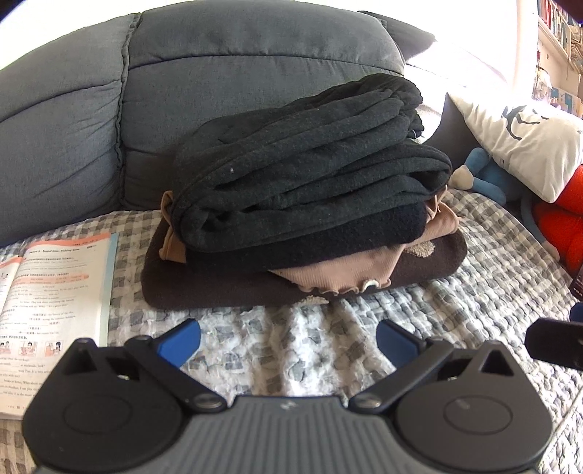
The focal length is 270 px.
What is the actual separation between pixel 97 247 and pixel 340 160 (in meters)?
0.370

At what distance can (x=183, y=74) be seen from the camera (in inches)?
14.88

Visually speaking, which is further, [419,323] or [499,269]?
[499,269]

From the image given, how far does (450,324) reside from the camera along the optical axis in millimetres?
268

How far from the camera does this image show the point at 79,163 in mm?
365

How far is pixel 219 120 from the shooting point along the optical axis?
0.333 m

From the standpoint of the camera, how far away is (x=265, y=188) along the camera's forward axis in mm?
180

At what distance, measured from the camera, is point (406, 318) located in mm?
282

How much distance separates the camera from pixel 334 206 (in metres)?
0.204

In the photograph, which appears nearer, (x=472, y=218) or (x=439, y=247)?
(x=439, y=247)

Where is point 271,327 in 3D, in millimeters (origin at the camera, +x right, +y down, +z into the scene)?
(-15, 73, 277)

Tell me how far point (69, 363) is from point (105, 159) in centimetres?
49.2

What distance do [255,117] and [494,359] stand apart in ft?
1.076

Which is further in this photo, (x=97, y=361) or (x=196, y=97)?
(x=196, y=97)

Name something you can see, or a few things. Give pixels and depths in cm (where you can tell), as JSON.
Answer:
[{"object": "open book", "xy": [47, 299]}, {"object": "folded clothes", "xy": [302, 204], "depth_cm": 21.1}, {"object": "grey back cushion", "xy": [255, 73], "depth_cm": 39.4}, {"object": "black fleece", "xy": [310, 175], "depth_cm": 18.6}]

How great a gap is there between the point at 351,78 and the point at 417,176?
0.332 meters

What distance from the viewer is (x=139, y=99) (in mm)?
385

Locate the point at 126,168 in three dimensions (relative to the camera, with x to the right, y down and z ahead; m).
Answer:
(-0.306, -0.168, 0.437)
